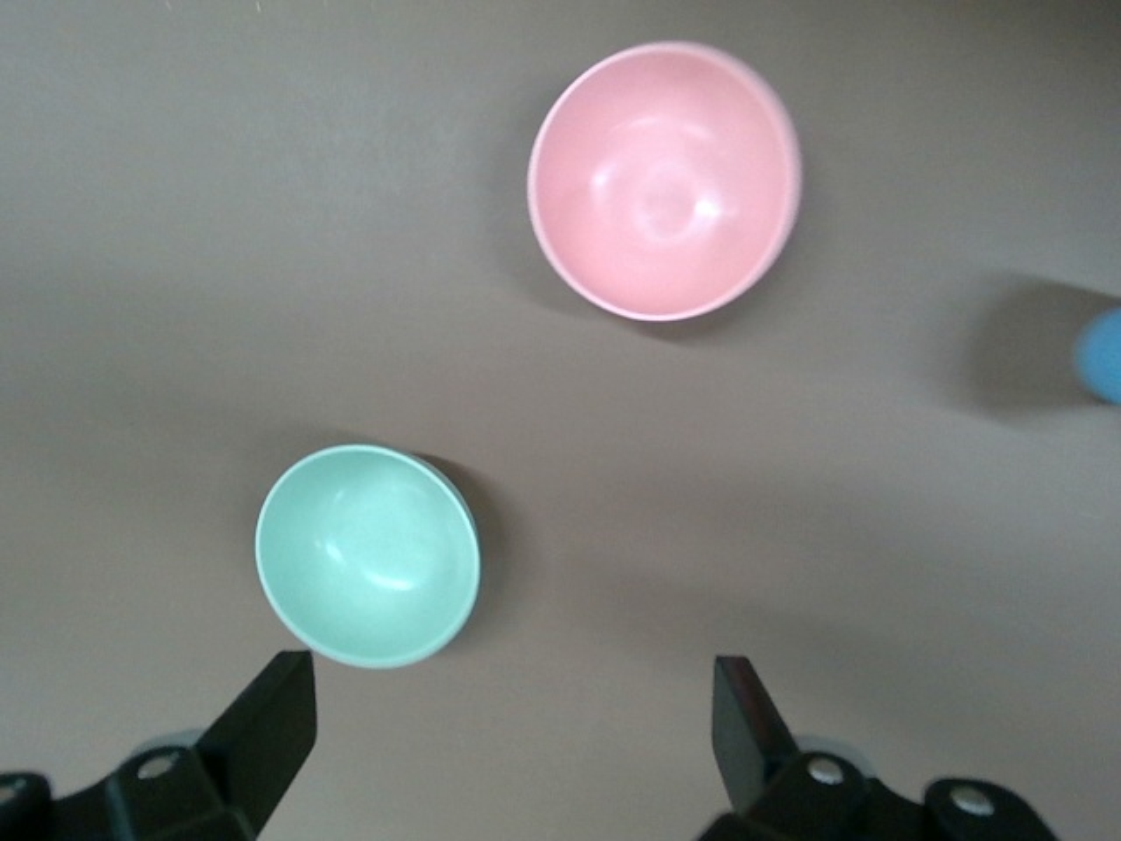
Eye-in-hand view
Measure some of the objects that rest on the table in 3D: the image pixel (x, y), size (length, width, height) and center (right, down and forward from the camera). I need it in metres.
pink bowl: [664, 181]; [0.136, 0.134, 0.048]; [0.055, -0.126, 0.374] m

